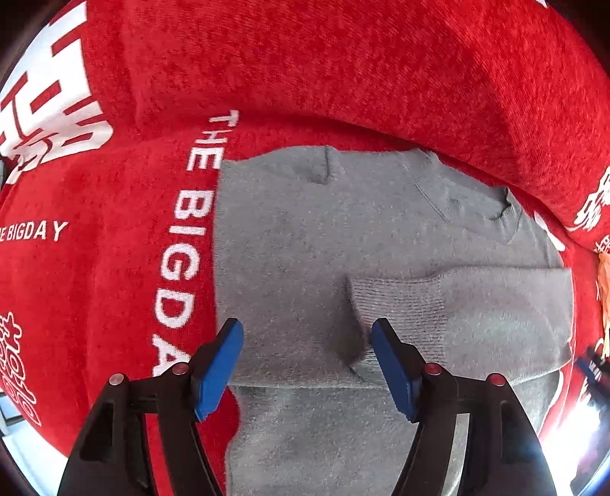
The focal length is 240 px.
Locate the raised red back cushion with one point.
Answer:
(419, 57)

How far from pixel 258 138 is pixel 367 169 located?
10.2 cm

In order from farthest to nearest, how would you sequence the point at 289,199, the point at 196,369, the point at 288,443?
the point at 289,199, the point at 288,443, the point at 196,369

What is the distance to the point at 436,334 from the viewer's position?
148mm

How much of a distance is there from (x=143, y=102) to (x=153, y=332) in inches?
8.91

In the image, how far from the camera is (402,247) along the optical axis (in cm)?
17.4

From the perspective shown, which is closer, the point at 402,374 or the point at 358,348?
the point at 402,374

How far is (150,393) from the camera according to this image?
6.1 centimetres

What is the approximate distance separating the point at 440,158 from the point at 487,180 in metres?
0.078

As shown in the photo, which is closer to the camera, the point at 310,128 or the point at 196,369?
the point at 196,369

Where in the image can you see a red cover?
[343,68]

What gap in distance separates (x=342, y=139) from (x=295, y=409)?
0.225m

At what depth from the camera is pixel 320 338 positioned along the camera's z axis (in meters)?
0.148

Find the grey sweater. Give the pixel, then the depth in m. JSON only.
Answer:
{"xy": [305, 237], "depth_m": 0.165}

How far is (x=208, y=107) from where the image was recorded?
178 millimetres

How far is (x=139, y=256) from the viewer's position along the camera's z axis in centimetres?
16.1

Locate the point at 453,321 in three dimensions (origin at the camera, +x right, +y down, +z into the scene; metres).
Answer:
(0.113, 0.048, 0.152)

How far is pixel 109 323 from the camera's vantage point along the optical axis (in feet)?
0.470

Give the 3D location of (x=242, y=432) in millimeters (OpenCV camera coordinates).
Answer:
(-43, 116, 122)

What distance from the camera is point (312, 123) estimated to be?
0.650 ft
